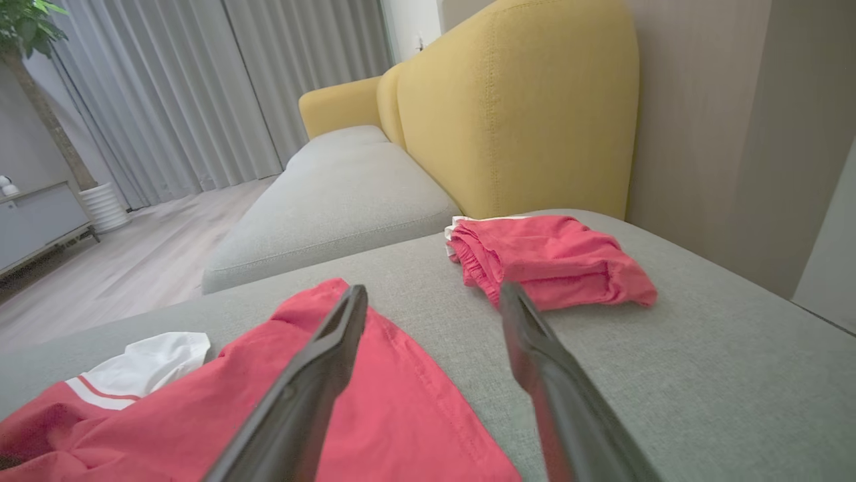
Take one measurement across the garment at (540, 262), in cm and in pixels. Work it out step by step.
Physical span ≈ 14.4 cm
Edge pixels: (462, 265), (632, 259)
Span in the image = √((632 − 462)² + (265 − 259)²) = 170 px
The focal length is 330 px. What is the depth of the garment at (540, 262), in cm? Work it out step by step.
Depth = focal length × physical span / span in the image = 330 × 14.4 / 170 = 28.0 cm
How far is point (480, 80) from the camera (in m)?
0.542
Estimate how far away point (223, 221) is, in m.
2.268
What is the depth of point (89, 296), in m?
1.558
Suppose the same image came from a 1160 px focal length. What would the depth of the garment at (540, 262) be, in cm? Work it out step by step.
Depth = focal length × physical span / span in the image = 1160 × 14.4 / 170 = 98.3 cm
